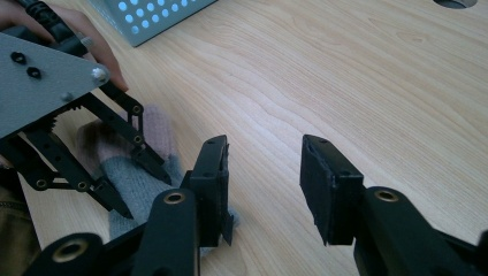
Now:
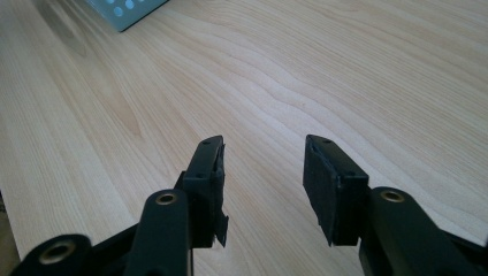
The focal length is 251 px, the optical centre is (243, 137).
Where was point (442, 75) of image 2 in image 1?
[404, 102]
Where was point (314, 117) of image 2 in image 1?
[300, 131]
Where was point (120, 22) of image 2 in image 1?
[135, 39]
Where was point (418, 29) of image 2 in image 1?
[388, 63]
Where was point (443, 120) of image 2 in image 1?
[403, 138]
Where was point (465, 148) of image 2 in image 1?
[418, 162]
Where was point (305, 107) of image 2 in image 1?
[293, 122]
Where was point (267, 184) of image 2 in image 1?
[259, 184]
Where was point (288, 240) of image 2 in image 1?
[274, 230]
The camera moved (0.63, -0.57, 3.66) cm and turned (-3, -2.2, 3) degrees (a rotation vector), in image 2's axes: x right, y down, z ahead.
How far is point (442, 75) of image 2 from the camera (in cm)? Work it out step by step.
Match in image 1: (404, 102)
Lens distortion: small
Without the rotation = (404, 102) rotated by (3, 2.2, -3) degrees = (417, 78)
Parallax in x = 417 - 442 = -25 px
Pixels from centre = 417 - 243 = 174 px
Depth = (focal length * move right - pixels from centre * move ahead) / parallax = (251 * 0.63 - 174 * 3.66) / (-25) = (158.13 - 636.84) / (-25) = -478.71 / (-25) = 19.1 cm
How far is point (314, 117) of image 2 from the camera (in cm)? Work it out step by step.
Match in image 1: (300, 131)
Lens distortion: small
Without the rotation = (300, 131) rotated by (3, 2.2, -3) degrees = (310, 114)
Parallax in x = 310 - 314 = -4 px, too small to triangulate
Estimated depth ≈ 19.7 cm
